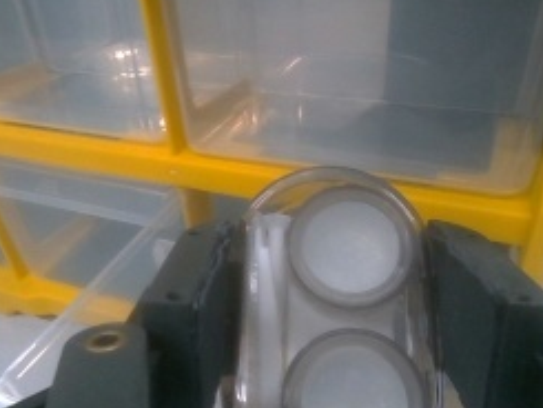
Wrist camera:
**Question:** What distance separates the surface at x=537, y=123 from the camera? I need it in centimeters. Digits only.
**Answer:** 12.6

**Question:** Where along the depth axis is the surface at x=247, y=271, counting from the camera? I need it in centimeters. Digits only.
**Answer:** 8.2

**Question:** What's the length of the vector from the surface at x=247, y=271 to the surface at x=513, y=362? I need it in centimeters. Digits only.
**Answer:** 4.4

**Question:** From the surface at x=533, y=225, how far is the surface at x=499, y=389? I need it in centimeters. Digits only.
**Answer:** 7.6

**Question:** I'd like the distance from the camera to the surface at x=444, y=287. I need it in centimeters. Digits only.
**Answer:** 8.5

**Question:** Does the surface at x=533, y=225 lie farther from the camera than the surface at x=222, y=143? Reply YES or NO.
**Answer:** NO

